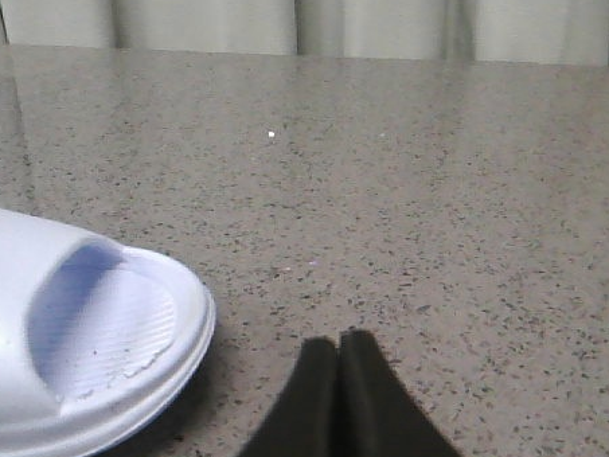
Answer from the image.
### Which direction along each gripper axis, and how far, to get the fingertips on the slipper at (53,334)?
Left by 8.9 cm, then down by 3.9 cm, then forward by 8.2 cm.

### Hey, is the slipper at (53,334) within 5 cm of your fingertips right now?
No.

